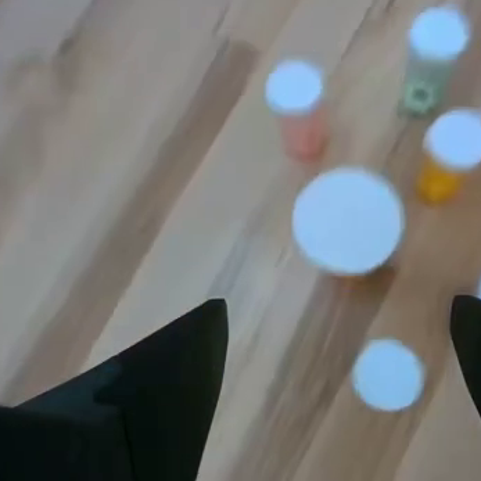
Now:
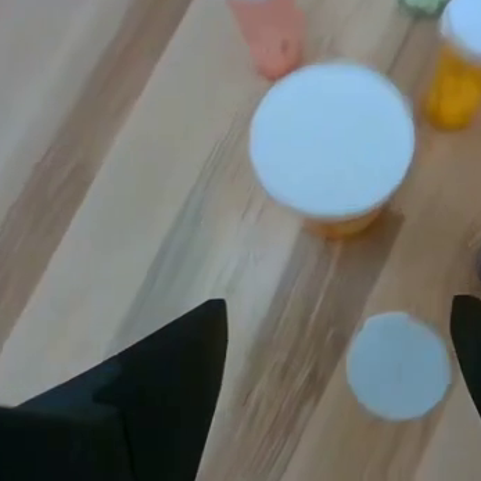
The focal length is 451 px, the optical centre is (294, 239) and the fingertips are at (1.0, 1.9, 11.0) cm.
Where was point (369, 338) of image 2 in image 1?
[370, 357]
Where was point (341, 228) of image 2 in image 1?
[350, 277]
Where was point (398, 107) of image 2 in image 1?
[391, 202]
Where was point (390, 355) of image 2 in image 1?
[385, 368]
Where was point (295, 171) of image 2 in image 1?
[324, 242]
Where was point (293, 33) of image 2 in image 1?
[318, 128]
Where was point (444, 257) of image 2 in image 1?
[427, 299]
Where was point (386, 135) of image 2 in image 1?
[381, 222]
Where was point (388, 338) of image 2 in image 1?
[384, 359]
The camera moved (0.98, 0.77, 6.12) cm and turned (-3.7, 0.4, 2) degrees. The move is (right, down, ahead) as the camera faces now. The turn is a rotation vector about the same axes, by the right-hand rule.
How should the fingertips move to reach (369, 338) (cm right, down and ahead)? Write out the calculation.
Match in image 1: (370, 357)
Lens distortion: small
With the camera's turn undone = (370, 357) rotated by (3.7, -0.4, -2) degrees = (369, 324)
Parallax in y = 324 - 338 = -14 px
Pixels from centre = 324 - 239 = 85 px
Depth = (focal length · move down - pixels from centre · move ahead) / parallax = (451 · 0.77 - 85 · 6.12) / (-14) = (347.27 - 520.2) / (-14) = -172.93 / (-14) = 12.4 cm
Right of the camera = (x - centre x) · depth / focal length = (369 - 294) · 12.4 / 451 = 2.1 cm
Down from the camera = (y - centre y) · depth / focal length = (338 - 239) · 12.4 / 451 = 2.7 cm
From the fingertips = (right, down, depth) - fingertips = (2.1, 2.7, 12.4) - (1.0, 1.9, 11.0) = (1.1, 0.8, 1.4) cm
Between the fingers? maybe
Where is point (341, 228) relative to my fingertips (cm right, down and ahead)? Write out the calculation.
Match in image 1: (350, 277)
Lens distortion: small
With the camera's turn undone = (350, 277) rotated by (3.7, -0.4, -2) degrees = (347, 246)
Parallax in y = 246 - 228 = 18 px
Pixels from centre = 246 - 239 = 7 px
Depth = (focal length · move down - pixels from centre · move ahead) / parallax = (451 · 0.77 - 7 · 6.12) / 18 = (347.27 - 42.84) / 18 = 304.43 / 18 = 16.9 cm
Right of the camera = (x - centre x) · depth / focal length = (341 - 294) · 16.9 / 451 = 1.8 cm
Down from the camera = (y - centre y) · depth / focal length = (228 - 239) · 16.9 / 451 = -0.4 cm
From the fingertips = (right, down, depth) - fingertips = (1.8, -0.4, 16.9) - (1.0, 1.9, 11.0) = (0.8, -2.3, 5.9) cm
Between the fingers? no
